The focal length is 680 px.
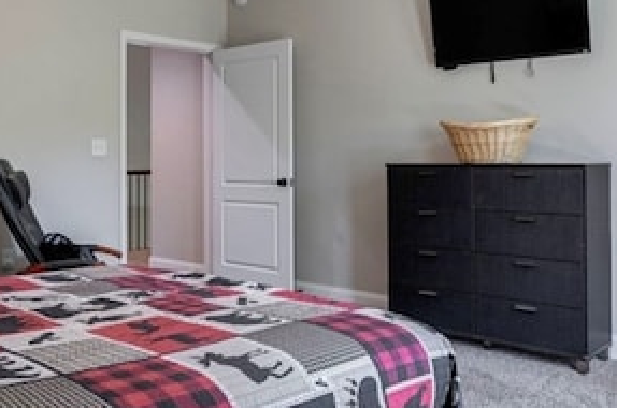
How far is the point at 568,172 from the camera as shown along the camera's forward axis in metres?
3.47

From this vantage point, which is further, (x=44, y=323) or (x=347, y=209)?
(x=347, y=209)

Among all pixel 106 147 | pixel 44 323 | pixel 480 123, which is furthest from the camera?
pixel 106 147

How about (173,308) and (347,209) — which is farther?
(347,209)

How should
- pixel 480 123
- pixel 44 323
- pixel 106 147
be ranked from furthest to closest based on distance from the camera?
pixel 106 147 > pixel 480 123 > pixel 44 323

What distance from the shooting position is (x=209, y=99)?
5.49 m

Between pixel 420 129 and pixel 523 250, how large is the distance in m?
1.17

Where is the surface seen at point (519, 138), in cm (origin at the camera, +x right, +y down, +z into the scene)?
(114, -37, 376)

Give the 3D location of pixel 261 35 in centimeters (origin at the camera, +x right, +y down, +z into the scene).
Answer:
(-39, -136, 529)

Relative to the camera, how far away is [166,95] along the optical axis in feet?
20.5

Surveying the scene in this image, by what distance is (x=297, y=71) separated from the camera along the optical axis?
5.09 metres

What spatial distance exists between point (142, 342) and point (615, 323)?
3039 mm

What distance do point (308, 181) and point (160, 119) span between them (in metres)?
1.99

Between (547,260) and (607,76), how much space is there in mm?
1064

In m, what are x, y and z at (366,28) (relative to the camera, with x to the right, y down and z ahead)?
(0.40, -1.23, 4.67)

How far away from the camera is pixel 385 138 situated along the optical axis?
463 centimetres

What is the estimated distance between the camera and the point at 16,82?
13.9 feet

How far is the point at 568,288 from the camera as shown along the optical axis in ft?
11.5

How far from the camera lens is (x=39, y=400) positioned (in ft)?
3.70

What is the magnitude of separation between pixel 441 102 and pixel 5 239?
9.63 feet

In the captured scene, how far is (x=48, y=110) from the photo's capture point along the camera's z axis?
14.5 feet

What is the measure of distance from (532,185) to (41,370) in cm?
285
